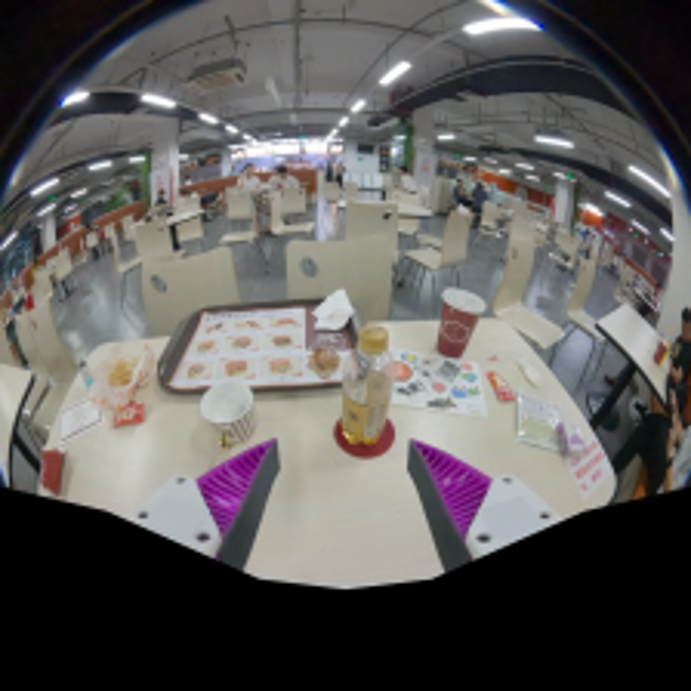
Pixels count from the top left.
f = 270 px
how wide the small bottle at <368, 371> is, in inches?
2 in or so.
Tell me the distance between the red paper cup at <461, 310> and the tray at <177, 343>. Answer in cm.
Around 58 cm.
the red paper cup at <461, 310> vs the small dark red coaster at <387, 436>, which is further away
The red paper cup is deeper.
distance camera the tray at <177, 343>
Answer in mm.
Somewhere near 498 mm.
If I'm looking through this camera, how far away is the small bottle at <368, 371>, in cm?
It's roughly 29 cm from the lens.
